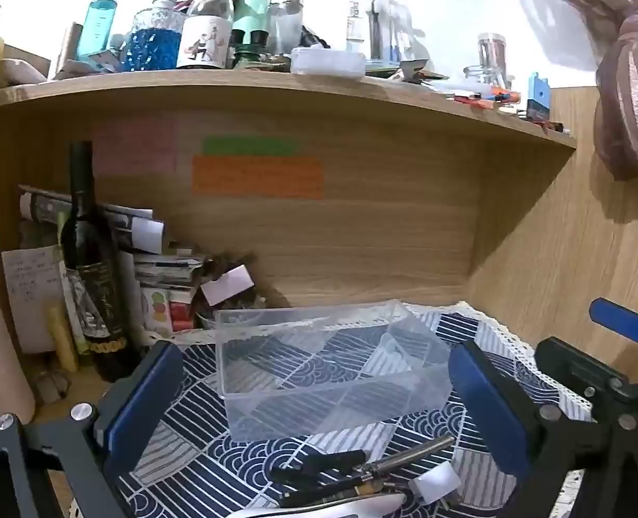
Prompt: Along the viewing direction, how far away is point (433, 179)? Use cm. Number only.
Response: 53.9

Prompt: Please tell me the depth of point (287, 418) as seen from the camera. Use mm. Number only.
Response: 281

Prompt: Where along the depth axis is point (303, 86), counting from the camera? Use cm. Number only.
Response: 25.1

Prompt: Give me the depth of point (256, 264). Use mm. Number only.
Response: 524

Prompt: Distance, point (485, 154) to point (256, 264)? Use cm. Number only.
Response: 47.5

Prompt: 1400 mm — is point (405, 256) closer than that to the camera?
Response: Yes.

